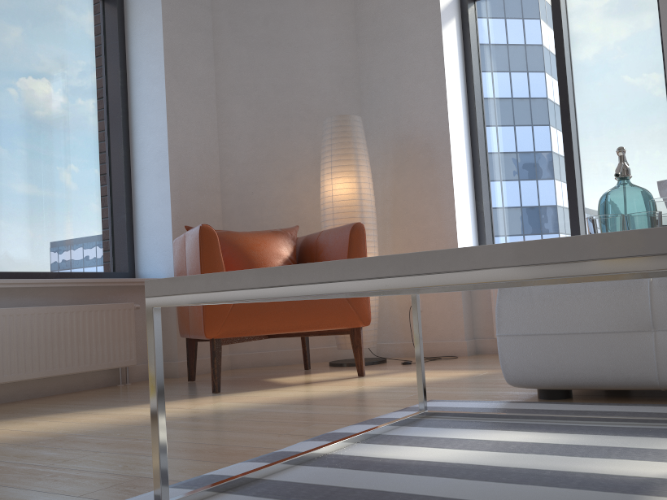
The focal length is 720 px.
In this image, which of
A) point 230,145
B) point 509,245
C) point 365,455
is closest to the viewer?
point 509,245

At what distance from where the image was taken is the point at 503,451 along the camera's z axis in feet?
5.45

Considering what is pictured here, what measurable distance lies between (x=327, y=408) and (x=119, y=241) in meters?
2.43

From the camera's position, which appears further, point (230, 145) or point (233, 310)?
point (230, 145)

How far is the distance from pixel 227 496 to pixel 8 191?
316 centimetres

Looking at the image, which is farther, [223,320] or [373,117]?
[373,117]

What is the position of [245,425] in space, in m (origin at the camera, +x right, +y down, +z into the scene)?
(-0.29, 0.58, 2.37)

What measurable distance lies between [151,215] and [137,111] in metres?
0.68

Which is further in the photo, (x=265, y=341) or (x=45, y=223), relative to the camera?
(x=265, y=341)

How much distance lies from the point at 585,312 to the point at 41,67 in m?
3.44

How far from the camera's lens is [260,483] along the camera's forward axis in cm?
151

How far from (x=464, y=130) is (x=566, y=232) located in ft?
3.12

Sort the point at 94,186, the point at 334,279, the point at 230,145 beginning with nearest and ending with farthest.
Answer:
1. the point at 334,279
2. the point at 94,186
3. the point at 230,145

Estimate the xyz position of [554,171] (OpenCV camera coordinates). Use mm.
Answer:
(1450, -518, 4716)

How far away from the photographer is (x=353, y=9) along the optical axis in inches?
200

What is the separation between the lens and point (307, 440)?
1988 mm

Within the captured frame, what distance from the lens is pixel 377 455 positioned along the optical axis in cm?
171

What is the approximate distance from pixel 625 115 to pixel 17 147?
3.63 metres

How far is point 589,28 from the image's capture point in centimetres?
462

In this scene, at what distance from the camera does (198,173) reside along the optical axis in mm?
4623

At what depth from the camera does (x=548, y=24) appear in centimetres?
476

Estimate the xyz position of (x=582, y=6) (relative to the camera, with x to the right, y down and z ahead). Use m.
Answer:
(1.61, -1.58, 4.64)

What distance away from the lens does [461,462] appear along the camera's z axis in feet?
5.19
